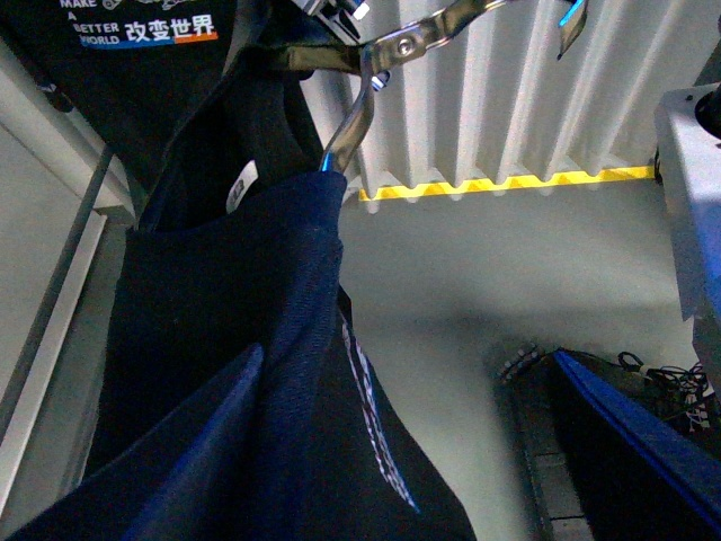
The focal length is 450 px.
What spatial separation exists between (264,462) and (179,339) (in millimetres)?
68

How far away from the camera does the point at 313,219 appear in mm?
123

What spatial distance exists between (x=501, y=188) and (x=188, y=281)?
5.451ft

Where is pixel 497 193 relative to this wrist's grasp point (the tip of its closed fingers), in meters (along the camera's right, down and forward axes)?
(0.498, -0.328, 1.562)

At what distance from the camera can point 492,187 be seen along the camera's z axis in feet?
5.462

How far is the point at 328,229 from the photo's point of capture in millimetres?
123

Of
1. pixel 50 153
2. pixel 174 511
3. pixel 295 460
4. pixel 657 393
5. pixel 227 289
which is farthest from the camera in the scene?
pixel 50 153

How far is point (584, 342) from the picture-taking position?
4.358ft

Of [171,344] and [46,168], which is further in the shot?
[46,168]

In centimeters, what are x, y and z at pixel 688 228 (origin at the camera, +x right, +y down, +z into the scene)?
(25.8, -3.8, 34.9)

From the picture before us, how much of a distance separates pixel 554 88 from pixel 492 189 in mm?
430

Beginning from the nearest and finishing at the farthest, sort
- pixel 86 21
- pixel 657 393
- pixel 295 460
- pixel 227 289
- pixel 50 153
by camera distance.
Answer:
pixel 295 460
pixel 227 289
pixel 86 21
pixel 657 393
pixel 50 153

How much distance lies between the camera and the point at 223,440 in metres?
0.076

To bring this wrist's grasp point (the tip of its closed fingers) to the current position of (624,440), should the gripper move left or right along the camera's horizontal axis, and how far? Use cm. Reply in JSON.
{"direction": "right", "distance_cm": 3.4}

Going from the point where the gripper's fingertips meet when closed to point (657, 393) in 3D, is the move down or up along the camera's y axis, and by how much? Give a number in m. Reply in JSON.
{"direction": "down", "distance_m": 0.260}

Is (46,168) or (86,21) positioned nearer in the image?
(86,21)

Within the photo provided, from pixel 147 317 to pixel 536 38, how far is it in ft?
4.227

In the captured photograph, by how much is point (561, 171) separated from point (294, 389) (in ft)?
5.869

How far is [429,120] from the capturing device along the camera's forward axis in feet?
4.608

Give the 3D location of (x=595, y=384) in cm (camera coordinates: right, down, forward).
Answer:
(4.6, 2.1, 8.7)

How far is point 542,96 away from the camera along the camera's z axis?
1.367m

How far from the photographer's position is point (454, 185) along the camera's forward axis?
1.630 metres

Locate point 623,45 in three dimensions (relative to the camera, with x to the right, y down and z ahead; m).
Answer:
(0.724, -0.635, 1.223)

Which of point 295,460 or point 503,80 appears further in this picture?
point 503,80

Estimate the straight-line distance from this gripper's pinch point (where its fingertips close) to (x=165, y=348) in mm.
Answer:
81

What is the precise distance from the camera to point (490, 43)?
1.184 meters

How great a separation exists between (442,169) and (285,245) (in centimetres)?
155.8
